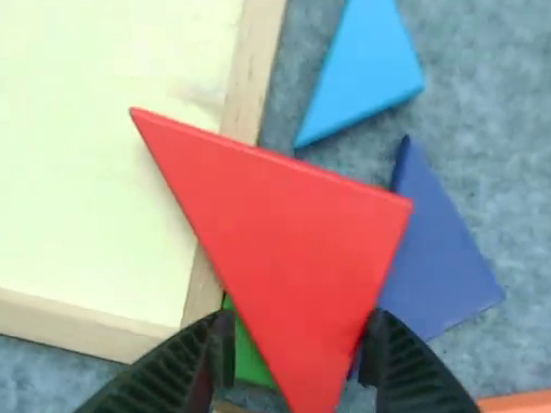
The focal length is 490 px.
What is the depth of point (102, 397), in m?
0.091
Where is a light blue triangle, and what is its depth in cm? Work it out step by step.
Position in the image: (372, 72)
Endpoints: (326, 55), (421, 90)
Apparent size = sqrt((421 - 326)**2 + (90 - 55)**2) = 101 px
Real size ~ 2.4 cm
Depth = focal length * real size / apparent size = 490 * 2.4 / 101 = 11.6 cm
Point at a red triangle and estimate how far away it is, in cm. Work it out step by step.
Position in the image: (299, 240)
Endpoints: (222, 279), (384, 191)
Apparent size = sqrt((384 - 222)**2 + (279 - 191)**2) = 184 px
Real size ~ 4.5 cm
Depth = focal length * real size / apparent size = 490 * 4.5 / 184 = 12.0 cm
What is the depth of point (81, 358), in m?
0.147
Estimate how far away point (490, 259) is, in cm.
13.5
